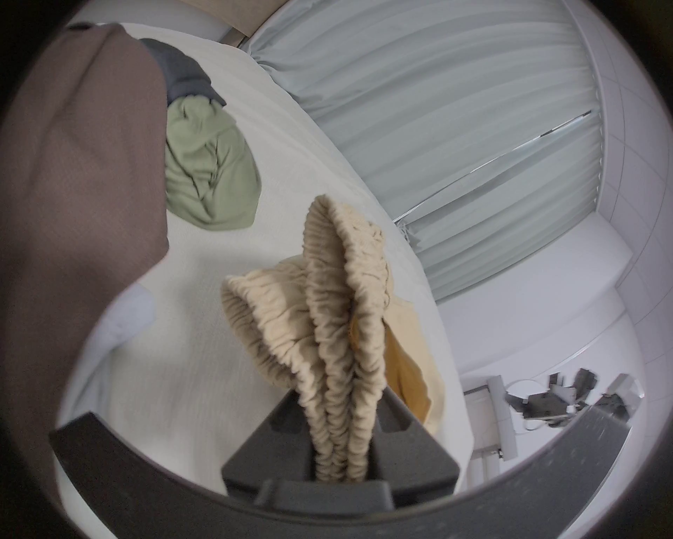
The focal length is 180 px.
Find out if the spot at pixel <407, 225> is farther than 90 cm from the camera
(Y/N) Y
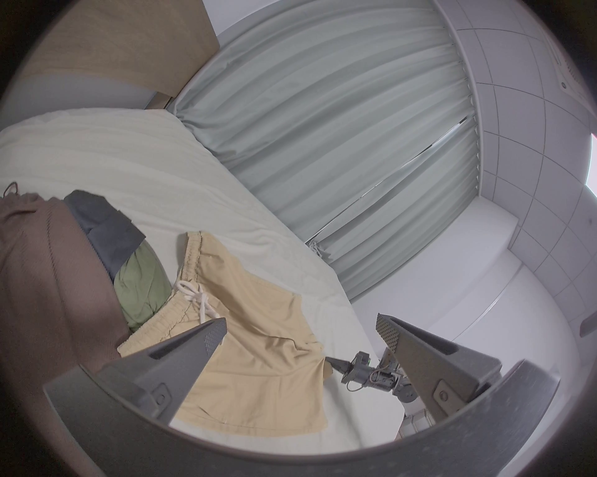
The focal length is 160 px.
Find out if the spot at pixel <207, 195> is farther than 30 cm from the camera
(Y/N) Y
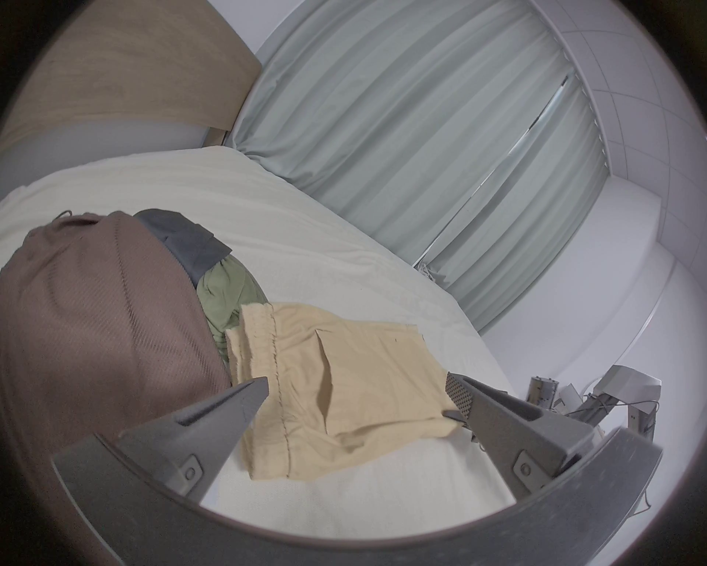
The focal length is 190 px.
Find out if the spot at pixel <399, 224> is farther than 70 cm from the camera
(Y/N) Y
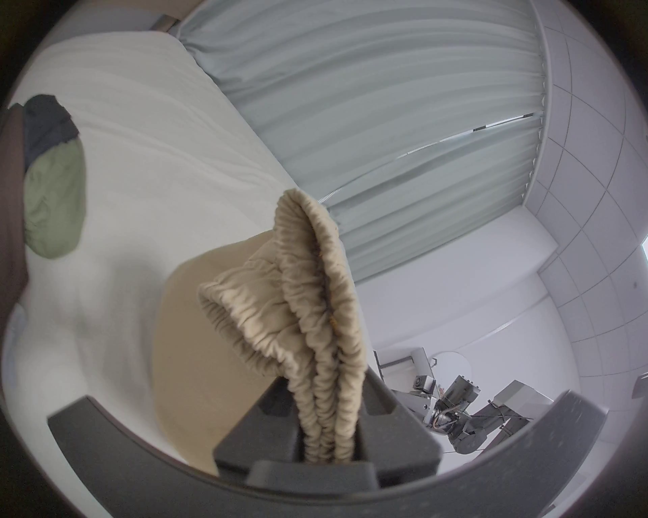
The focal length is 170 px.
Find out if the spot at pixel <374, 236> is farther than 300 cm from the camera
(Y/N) N
